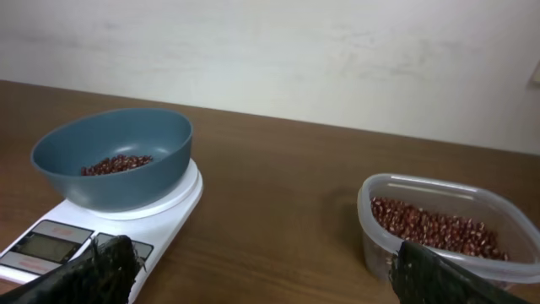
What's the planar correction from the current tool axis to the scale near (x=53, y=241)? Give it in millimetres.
left: 227 millimetres, then down: 135 millimetres
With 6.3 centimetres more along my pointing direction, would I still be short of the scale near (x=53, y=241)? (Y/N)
Y
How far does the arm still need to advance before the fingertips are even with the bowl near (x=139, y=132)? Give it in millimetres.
299 millimetres
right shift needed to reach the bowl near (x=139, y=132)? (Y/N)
N
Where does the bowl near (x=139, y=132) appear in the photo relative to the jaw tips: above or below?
above
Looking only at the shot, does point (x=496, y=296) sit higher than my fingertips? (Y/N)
N
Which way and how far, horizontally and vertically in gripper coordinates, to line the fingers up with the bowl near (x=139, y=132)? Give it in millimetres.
left: 188 millimetres, then down: 68 millimetres
